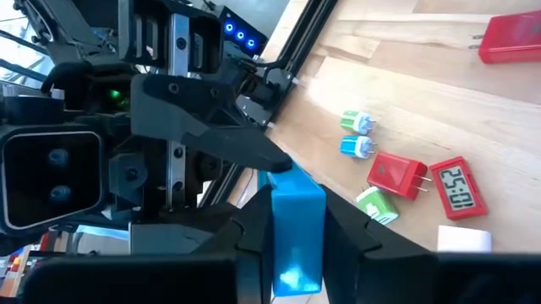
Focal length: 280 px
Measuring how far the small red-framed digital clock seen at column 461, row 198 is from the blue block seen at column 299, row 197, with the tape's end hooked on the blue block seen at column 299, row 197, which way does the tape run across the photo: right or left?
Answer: right
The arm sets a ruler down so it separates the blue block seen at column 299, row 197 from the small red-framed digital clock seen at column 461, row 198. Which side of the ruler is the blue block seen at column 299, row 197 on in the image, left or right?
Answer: left
